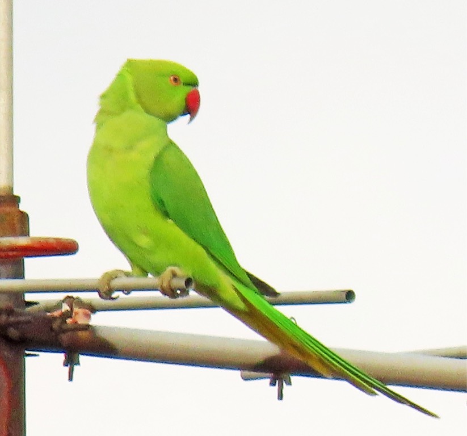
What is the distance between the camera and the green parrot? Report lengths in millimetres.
1018mm.

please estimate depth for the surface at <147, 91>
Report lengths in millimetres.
1052mm.

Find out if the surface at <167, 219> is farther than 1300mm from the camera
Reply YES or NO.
NO.

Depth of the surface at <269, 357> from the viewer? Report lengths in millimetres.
772mm.

